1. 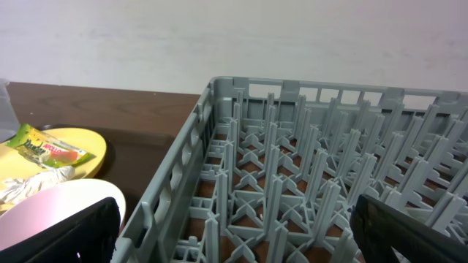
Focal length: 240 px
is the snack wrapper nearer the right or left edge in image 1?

left

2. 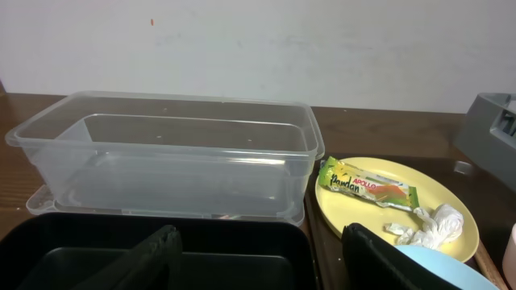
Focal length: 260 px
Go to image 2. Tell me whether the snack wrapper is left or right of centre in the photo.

right

